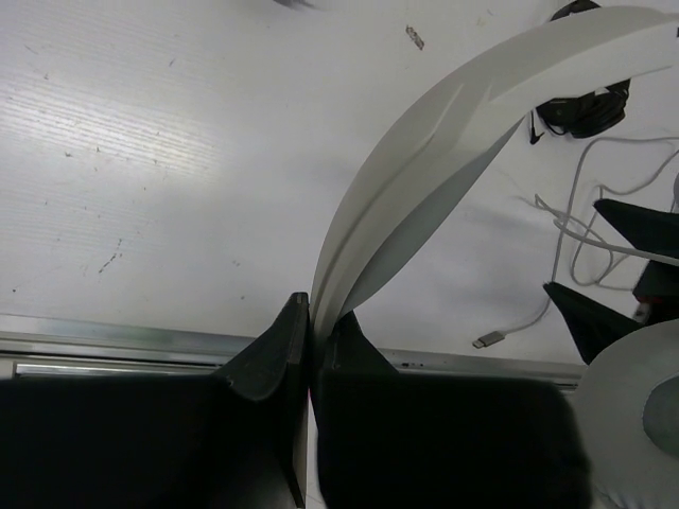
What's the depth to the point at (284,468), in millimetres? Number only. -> 71
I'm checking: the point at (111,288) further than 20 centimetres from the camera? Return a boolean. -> True
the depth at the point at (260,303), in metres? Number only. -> 0.481
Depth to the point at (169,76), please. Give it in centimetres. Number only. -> 40.7
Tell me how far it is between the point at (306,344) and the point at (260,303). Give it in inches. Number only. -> 15.2
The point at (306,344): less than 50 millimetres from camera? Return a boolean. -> False
